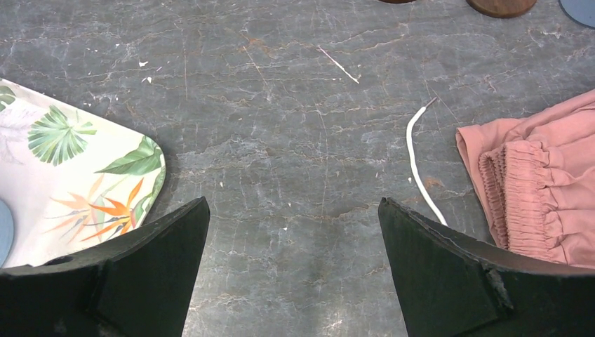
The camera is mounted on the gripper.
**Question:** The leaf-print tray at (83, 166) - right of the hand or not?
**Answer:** No.

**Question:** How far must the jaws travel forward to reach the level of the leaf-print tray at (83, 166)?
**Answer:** Roughly 0.119 m ahead of the tips.

